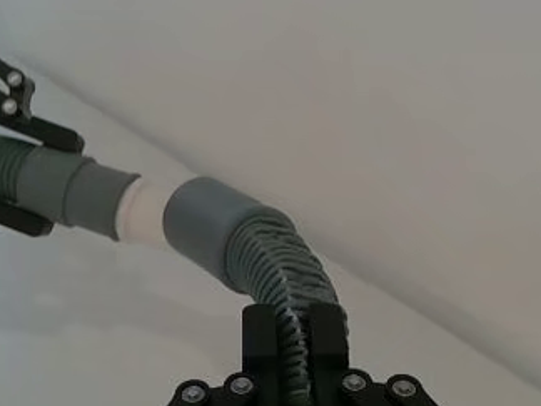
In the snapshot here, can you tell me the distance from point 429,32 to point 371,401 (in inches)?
11.24

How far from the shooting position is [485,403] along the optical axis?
377 millimetres

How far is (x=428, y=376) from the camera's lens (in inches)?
15.30

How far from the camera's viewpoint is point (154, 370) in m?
0.373

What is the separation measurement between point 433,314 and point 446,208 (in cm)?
8.4

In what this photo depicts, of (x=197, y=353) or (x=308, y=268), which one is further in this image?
(x=197, y=353)

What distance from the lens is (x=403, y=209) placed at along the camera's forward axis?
17.52 inches

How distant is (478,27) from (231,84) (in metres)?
0.207

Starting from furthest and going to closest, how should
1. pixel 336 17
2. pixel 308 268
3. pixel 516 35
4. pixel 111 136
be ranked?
pixel 111 136
pixel 336 17
pixel 516 35
pixel 308 268

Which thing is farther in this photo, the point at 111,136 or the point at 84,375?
the point at 111,136

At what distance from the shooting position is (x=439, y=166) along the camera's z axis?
410 millimetres

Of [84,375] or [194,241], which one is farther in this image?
[84,375]

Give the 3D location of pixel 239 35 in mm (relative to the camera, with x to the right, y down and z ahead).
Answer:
(-23, -121, 486)

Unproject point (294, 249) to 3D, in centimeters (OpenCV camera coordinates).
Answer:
(0.7, 1.3, 18.3)

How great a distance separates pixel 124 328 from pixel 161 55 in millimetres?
254

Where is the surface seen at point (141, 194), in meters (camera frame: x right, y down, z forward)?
(-0.044, -0.003, 0.222)

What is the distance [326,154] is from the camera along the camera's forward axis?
1.550 ft

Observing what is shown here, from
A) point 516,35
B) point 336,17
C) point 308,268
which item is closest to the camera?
point 308,268

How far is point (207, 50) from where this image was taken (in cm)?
51.5

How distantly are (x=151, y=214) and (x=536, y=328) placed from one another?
0.288 metres

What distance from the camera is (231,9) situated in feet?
1.576

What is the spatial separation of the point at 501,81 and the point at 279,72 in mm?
164

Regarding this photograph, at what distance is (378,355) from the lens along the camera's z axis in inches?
15.71
